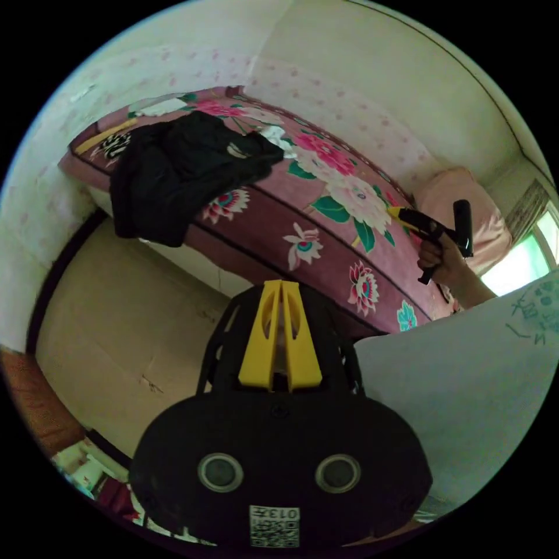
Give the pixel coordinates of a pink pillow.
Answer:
[438,195]

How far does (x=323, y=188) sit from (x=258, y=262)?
0.51 meters

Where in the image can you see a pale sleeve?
(466, 372)

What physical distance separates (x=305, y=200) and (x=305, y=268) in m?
0.29

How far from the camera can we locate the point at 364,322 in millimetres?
444

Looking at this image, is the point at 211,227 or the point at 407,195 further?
the point at 407,195

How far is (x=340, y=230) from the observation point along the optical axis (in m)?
0.55

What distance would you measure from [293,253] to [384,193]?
1.24 metres

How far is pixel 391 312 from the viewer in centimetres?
50.5

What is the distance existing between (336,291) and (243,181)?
44.5cm

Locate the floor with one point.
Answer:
[116, 326]

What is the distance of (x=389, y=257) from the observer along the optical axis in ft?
2.09

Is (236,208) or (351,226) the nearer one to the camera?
(236,208)

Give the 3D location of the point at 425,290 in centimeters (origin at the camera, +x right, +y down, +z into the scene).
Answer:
(82.1, 3.1, 71.1)

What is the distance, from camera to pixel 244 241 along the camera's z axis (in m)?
0.39

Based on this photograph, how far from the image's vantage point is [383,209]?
872 mm

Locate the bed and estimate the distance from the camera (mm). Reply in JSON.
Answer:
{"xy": [326, 256], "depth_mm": 469}

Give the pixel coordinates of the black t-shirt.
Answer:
(174, 174)

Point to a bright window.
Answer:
(524, 256)

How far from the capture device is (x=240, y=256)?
392 mm

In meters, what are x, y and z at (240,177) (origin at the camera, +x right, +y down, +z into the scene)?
(-0.128, -0.340, 0.445)

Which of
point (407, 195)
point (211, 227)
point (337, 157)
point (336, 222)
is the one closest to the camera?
point (211, 227)

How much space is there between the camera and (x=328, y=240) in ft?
1.64
